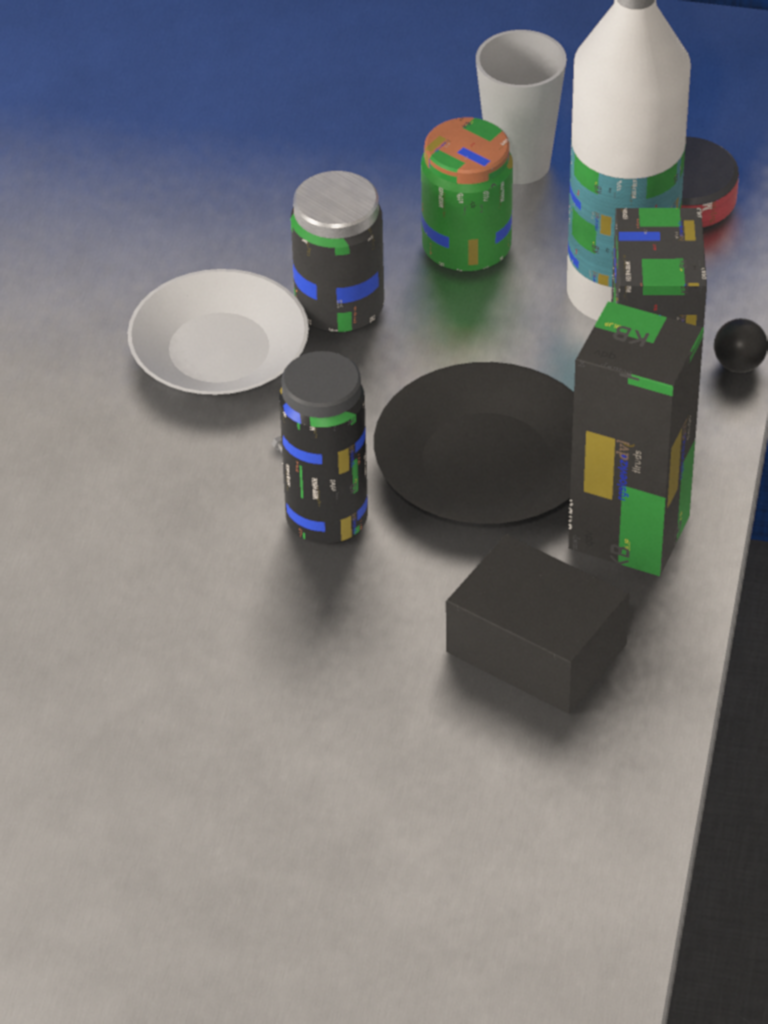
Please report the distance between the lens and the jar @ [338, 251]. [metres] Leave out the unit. 2.56
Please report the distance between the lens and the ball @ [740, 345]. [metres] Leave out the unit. 2.56
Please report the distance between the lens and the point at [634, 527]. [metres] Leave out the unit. 2.42
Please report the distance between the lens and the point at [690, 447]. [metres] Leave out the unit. 2.41
